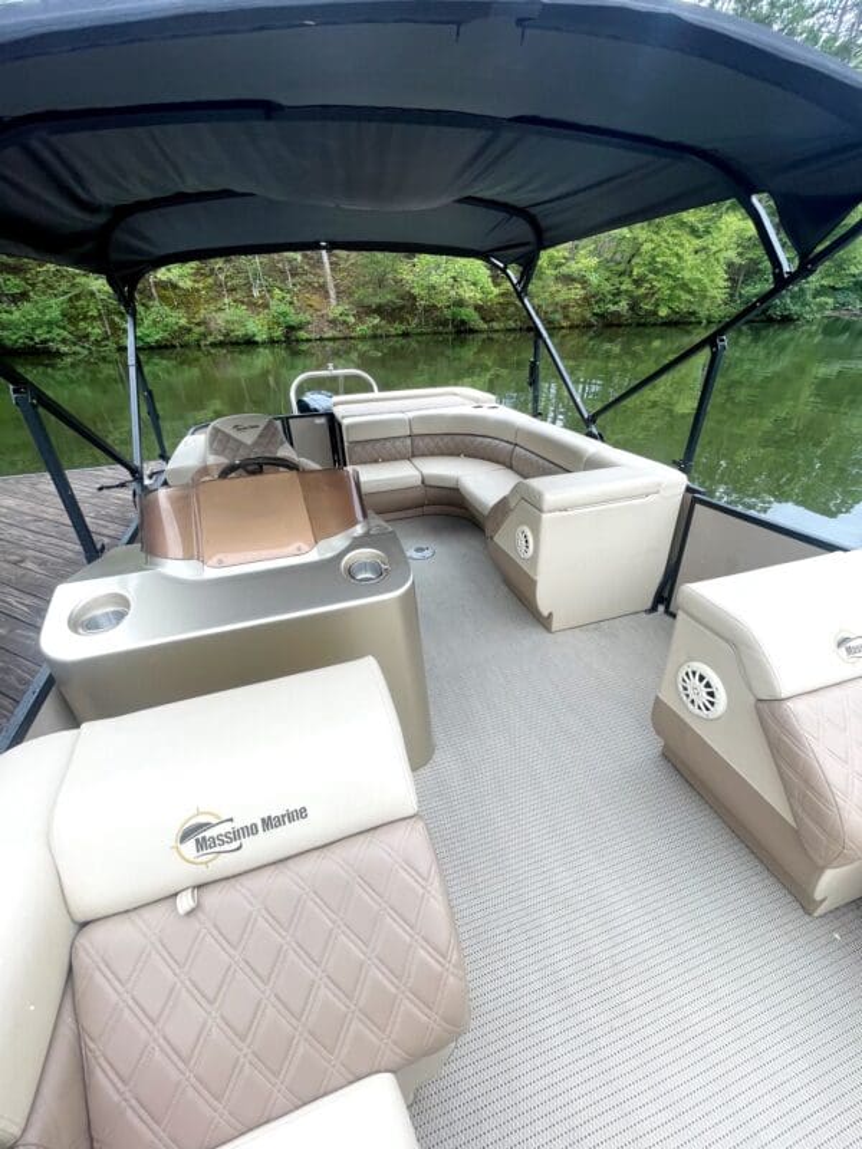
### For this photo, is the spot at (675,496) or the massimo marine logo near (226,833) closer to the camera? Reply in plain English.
Pretty sure it's the massimo marine logo near (226,833).

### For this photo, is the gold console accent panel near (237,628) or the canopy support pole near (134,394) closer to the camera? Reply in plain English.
Pretty sure it's the gold console accent panel.

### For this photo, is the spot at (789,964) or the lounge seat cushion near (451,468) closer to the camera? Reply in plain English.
Pretty sure it's the spot at (789,964).

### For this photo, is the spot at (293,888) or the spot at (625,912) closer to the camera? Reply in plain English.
Pretty sure it's the spot at (293,888).

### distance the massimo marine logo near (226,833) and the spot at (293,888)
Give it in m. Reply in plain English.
My estimate is 0.13 m.

